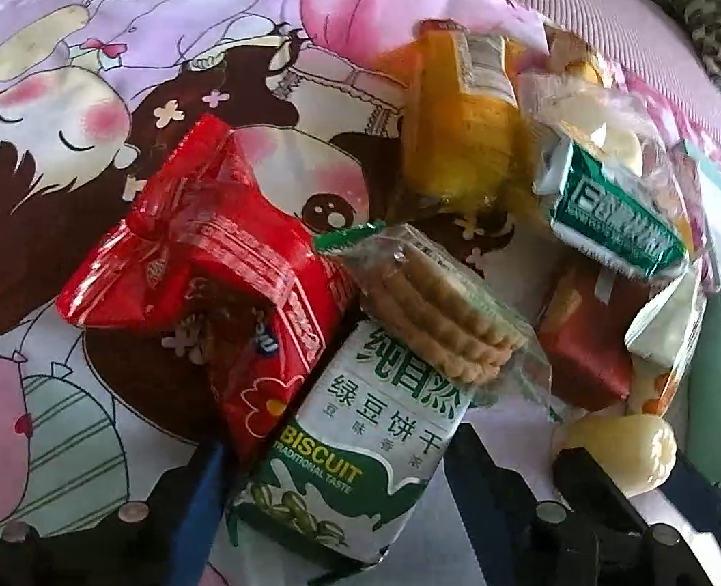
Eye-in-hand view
> which is deeper the red wrapper near (210, 265) or the spot at pixel (511, 155)
the spot at pixel (511, 155)
> Find the distance between the spot at pixel (450, 165) and the camera. Answer in inches.
approximately 5.6 inches
> I'd like the distance from the camera to the green biscuit pack near (367, 442). Answer in inches.
approximately 4.0 inches
> Which one is closer to the lens, the spot at pixel (84, 200) or the spot at pixel (108, 298), in this image?
the spot at pixel (108, 298)
